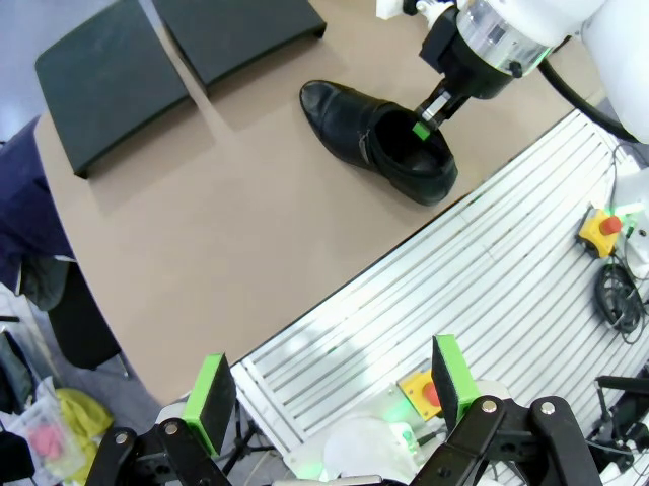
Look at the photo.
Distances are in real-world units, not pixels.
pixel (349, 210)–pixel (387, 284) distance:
18.8 cm
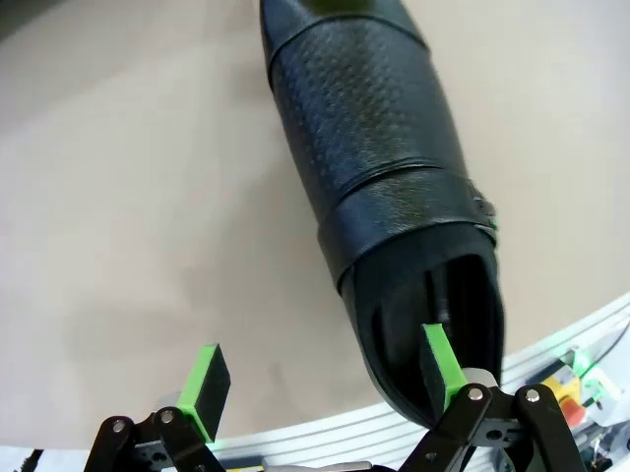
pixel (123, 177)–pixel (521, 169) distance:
25.0 cm
